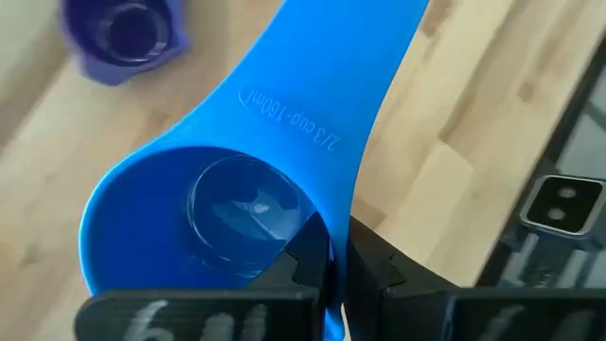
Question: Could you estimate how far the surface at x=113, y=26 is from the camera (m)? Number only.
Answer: 0.159

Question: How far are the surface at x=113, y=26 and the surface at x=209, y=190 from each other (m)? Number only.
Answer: 0.109

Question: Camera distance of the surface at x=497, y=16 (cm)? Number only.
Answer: 23.8

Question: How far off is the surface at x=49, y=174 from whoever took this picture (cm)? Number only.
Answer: 16.4

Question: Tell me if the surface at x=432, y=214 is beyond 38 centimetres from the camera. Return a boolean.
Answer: false

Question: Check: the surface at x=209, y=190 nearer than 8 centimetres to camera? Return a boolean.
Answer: false

